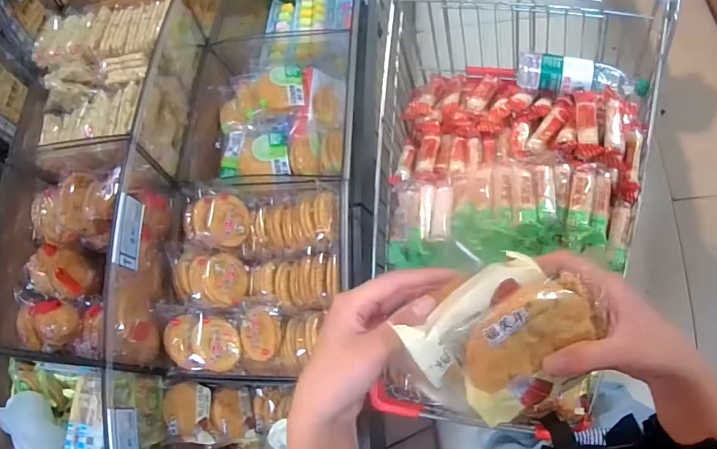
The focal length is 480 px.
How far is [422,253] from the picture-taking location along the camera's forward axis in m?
0.733

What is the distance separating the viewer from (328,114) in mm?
899

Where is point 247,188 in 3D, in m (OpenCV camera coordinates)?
(-0.195, -0.062, 0.825)

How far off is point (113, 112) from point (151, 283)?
26.8cm

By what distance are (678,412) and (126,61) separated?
851 millimetres

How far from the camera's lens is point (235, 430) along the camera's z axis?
2.388 ft

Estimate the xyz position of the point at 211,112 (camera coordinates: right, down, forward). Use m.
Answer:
(-0.293, -0.212, 0.895)

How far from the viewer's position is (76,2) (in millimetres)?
826

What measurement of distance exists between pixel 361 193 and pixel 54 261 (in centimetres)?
58.1

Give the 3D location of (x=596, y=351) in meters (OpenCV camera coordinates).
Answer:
(0.136, 0.076, 0.249)

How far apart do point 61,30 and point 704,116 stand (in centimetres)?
182.2

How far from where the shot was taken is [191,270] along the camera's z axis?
28.88 inches

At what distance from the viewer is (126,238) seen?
0.599 metres

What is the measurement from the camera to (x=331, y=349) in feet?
0.973

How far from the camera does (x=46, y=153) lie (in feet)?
2.343

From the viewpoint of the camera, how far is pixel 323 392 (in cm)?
29.1

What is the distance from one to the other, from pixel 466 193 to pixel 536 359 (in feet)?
1.598
